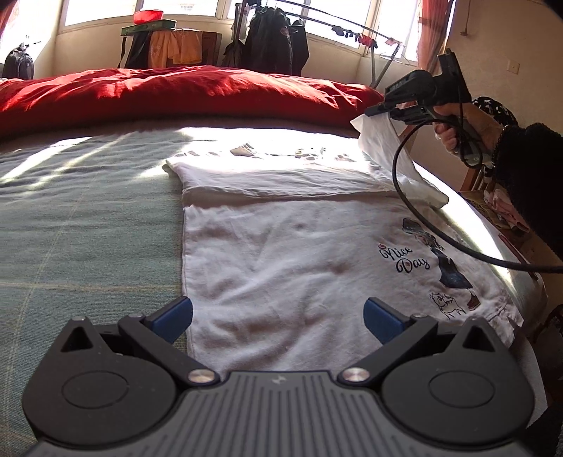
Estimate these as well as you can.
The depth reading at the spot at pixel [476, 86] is 115 centimeters.
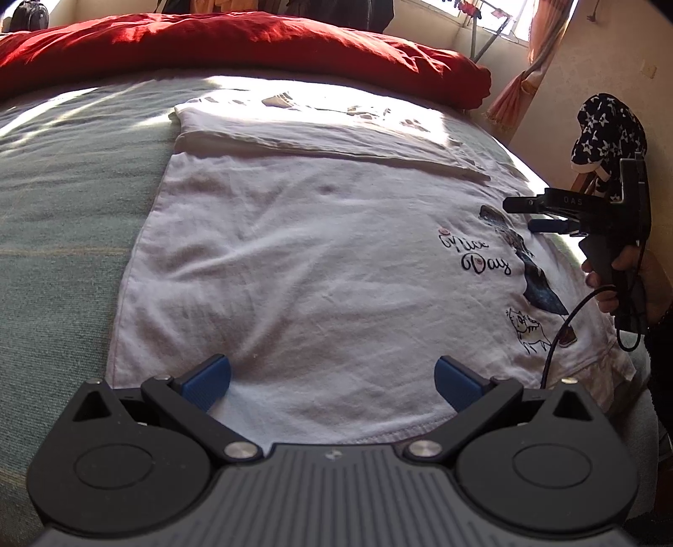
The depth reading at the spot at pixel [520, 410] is 8 centimeters.
